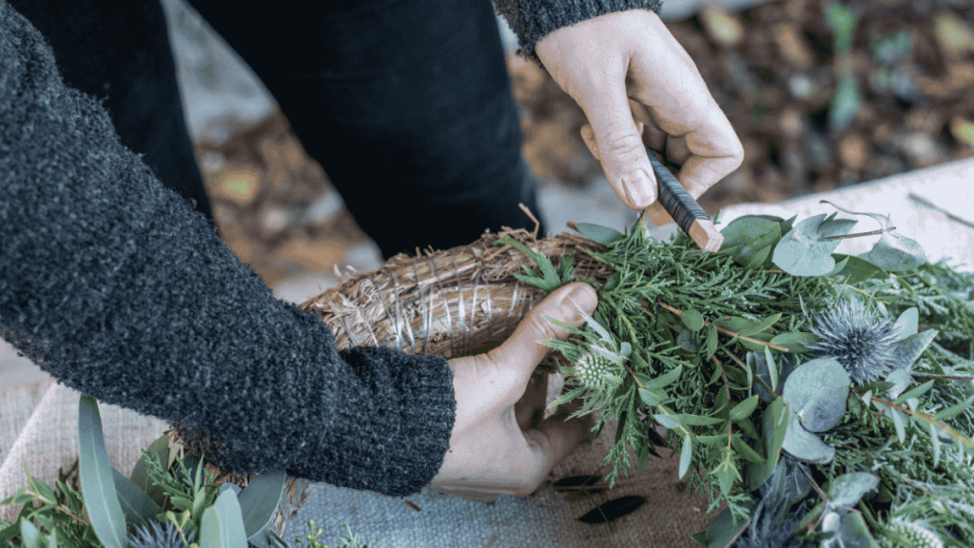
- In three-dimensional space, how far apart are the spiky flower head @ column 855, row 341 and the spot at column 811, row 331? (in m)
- 0.038 m
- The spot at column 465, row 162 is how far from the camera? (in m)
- 0.808 m
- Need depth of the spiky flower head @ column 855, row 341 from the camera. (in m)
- 0.551 m
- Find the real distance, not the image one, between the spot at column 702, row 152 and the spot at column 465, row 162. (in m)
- 0.270 m
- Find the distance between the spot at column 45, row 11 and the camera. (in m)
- 0.636 m
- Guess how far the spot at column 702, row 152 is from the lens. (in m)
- 0.617 m
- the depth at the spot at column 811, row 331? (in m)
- 0.585 m
